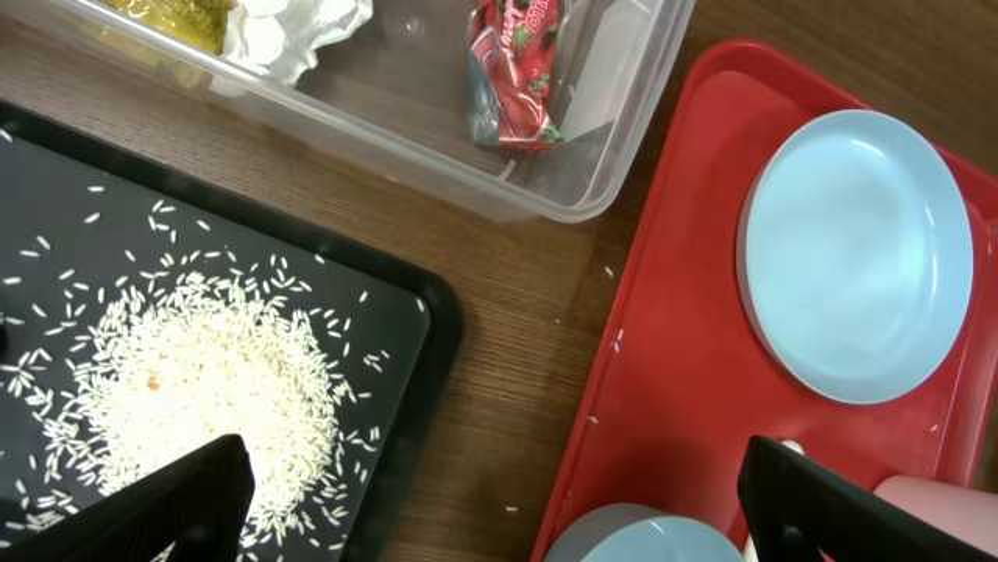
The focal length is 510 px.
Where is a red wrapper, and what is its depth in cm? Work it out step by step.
Pixel: (515, 24)
Edge pixels: (471, 74), (551, 74)
Apparent size = 551 - 471 = 80 px
Real size ≈ 4.2 cm
Depth = focal length × real size / apparent size = 510 × 4.2 / 80 = 26.8 cm
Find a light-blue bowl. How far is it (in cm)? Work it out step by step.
Pixel: (853, 233)
Edge pixels: (855, 111), (855, 403)
Apparent size = 403 - 111 = 292 px
Real size ≈ 18.8 cm
Depth = focal length × real size / apparent size = 510 × 18.8 / 292 = 32.8 cm
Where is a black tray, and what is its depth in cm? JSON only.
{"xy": [56, 161], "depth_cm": 21.9}
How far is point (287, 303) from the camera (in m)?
0.243
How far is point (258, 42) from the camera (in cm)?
21.1
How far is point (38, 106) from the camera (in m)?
0.220
